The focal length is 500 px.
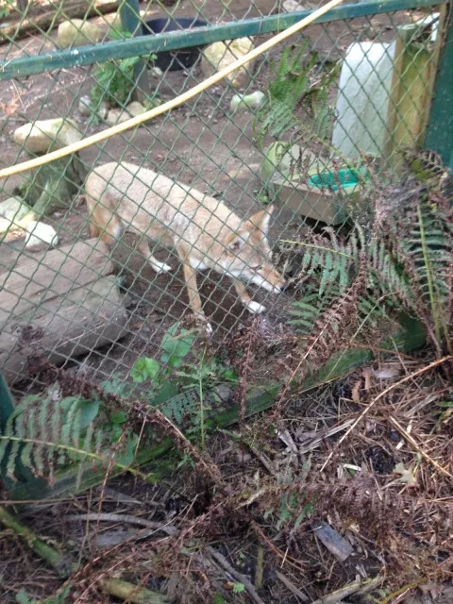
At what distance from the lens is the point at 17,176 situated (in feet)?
22.3

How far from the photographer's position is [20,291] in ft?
11.8

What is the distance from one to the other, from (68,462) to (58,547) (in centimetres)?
39

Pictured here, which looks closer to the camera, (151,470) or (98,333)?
(151,470)

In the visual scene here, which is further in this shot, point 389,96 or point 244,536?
point 389,96

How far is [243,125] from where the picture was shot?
7508 millimetres

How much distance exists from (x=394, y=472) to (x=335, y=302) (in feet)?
3.23

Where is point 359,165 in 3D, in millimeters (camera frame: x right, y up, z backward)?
(782, 804, -2973)

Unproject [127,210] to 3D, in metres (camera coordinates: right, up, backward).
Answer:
(-0.93, 0.86, -4.76)

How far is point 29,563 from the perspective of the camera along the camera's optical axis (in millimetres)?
2338

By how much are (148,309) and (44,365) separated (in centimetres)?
194

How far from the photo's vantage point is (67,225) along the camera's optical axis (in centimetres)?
589

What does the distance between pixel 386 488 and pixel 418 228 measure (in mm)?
1442

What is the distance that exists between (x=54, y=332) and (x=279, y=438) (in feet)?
5.32

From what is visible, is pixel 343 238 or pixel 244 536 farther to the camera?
pixel 343 238

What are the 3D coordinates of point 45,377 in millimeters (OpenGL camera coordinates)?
(-870, -361, -2426)

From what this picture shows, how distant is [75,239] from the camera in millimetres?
2584

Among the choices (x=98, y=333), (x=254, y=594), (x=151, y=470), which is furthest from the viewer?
(x=98, y=333)

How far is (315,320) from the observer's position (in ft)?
8.89

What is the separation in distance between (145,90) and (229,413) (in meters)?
6.68

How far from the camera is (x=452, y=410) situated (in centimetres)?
280

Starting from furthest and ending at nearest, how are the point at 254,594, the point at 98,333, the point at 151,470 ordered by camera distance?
the point at 98,333, the point at 151,470, the point at 254,594

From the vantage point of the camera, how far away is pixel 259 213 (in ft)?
12.8
